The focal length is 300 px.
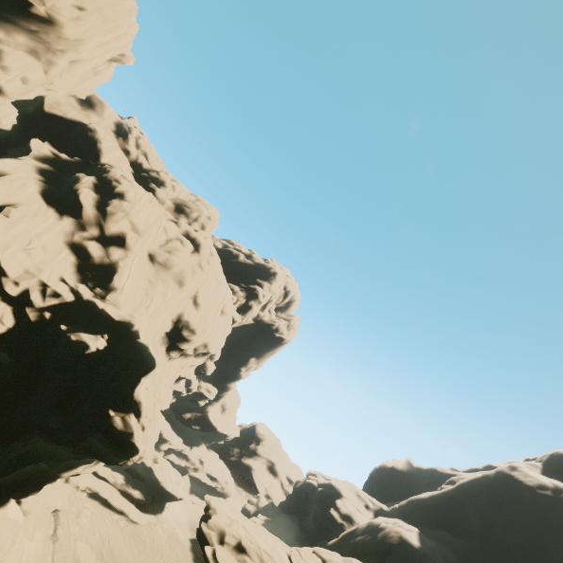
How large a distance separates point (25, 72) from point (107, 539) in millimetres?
49608

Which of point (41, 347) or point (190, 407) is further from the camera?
point (190, 407)

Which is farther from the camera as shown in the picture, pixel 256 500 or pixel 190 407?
pixel 190 407

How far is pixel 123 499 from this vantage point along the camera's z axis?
4330 centimetres

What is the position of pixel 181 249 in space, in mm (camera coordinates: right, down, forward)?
(-10675, -3365, 32627)

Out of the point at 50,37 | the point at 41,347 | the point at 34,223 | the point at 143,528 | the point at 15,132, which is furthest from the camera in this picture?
the point at 143,528

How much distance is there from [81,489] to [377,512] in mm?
45364

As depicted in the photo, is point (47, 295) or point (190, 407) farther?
point (190, 407)

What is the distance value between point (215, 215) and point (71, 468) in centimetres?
3498

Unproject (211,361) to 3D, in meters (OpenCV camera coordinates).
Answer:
(-10.55, 12.18, 46.02)

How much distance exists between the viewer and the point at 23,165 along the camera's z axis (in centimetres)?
2563

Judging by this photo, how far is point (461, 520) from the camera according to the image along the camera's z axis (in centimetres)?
4274

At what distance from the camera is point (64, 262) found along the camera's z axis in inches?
866

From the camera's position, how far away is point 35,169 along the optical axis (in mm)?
26484

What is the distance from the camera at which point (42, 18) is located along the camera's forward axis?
70.6 feet

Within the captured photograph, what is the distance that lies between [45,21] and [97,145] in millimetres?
15194

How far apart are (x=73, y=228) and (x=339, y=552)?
4929 cm

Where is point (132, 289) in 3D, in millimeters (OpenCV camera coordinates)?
(-11560, 644, 23680)

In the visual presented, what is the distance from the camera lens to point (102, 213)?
2731 centimetres

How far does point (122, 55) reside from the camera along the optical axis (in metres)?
34.7

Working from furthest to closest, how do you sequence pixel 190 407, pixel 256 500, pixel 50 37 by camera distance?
pixel 190 407 > pixel 256 500 > pixel 50 37

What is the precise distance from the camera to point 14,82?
26.5 meters

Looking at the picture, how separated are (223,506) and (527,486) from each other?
144ft
